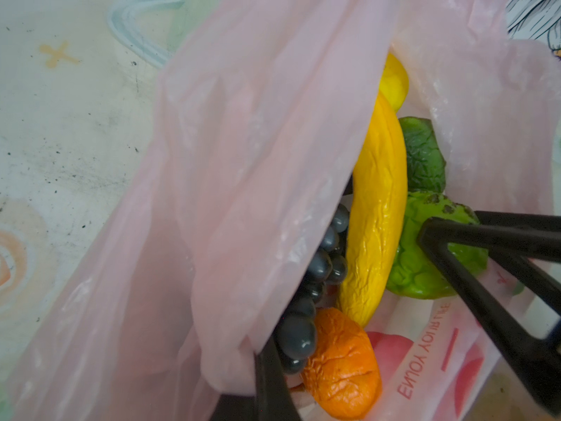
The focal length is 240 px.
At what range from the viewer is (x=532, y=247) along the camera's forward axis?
107mm

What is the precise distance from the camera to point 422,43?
6.21 inches

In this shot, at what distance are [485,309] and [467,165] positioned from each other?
0.108 m

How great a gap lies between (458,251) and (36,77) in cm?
28.8

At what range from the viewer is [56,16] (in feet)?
0.497

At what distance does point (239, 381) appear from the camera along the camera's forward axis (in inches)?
2.65

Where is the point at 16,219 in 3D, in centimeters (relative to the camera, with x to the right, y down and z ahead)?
(-15.2, 0.5, 12.0)

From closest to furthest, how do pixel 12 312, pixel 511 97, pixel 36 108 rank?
pixel 12 312 < pixel 36 108 < pixel 511 97

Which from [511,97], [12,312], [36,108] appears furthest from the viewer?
[511,97]

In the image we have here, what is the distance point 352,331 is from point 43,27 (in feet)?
0.907

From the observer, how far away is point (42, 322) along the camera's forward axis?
0.117 metres

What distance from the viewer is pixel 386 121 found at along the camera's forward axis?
0.483 ft

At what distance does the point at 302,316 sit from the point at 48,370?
0.134m

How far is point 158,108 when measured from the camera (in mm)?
166

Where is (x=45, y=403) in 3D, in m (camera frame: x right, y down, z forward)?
(-0.120, 0.092, 0.111)

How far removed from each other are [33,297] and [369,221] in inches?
7.70

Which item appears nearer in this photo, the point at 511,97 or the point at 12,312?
the point at 12,312

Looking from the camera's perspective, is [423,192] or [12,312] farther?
[423,192]

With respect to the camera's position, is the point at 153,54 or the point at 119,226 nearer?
the point at 119,226

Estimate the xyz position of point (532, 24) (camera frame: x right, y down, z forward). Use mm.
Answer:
(374, -261, 389)

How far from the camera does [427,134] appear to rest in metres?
0.182

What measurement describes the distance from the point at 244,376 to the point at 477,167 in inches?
8.06

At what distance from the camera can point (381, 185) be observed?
14.6 centimetres
